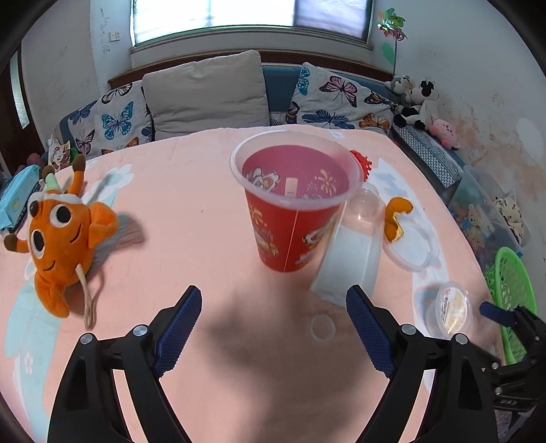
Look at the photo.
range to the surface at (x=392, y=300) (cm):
19.0
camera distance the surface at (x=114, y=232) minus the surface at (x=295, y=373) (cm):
2.5
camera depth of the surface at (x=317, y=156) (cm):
16.8
